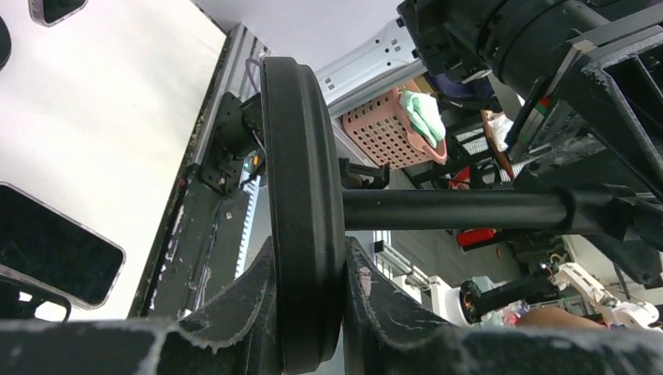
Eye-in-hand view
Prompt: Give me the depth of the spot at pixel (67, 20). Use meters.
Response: Around 0.504m.

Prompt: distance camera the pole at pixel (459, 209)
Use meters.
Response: Depth: 0.174m.

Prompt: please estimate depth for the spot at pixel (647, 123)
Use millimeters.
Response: Estimated at 174mm.

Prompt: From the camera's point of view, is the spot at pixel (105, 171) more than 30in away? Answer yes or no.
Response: no

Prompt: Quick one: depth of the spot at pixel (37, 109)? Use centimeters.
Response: The camera is 43.6cm from the spot at pixel (37, 109).

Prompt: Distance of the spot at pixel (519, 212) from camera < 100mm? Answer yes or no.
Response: no

